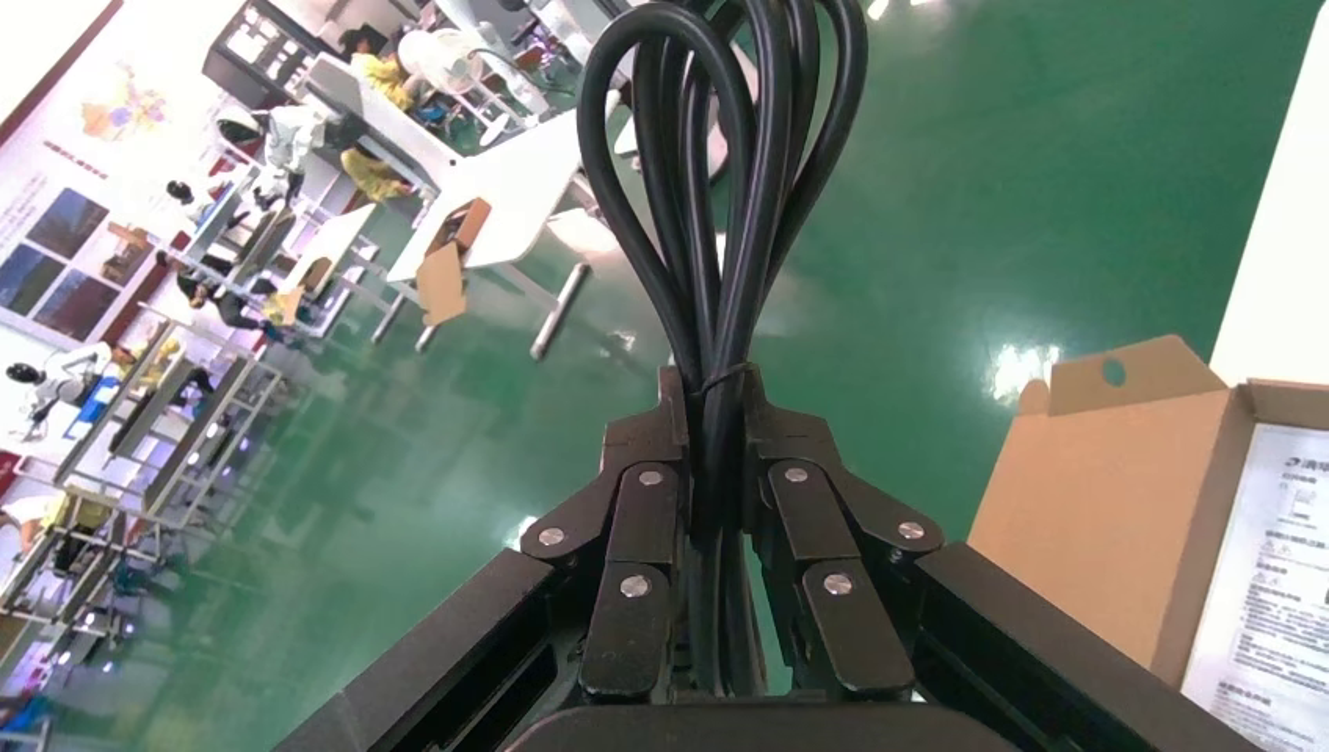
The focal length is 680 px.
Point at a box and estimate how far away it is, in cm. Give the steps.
Pixel: (1100, 524)
Edges: (1021, 405), (1226, 523)
Apparent size = sqrt((1226 - 1021)^2 + (523 - 405)^2) = 237 px
Real size ≈ 17.9 cm
Depth = focal length * real size / apparent size = 680 * 17.9 / 237 = 51.4 cm
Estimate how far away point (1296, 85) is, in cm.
59.7
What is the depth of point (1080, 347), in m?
0.607
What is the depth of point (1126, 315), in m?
0.597
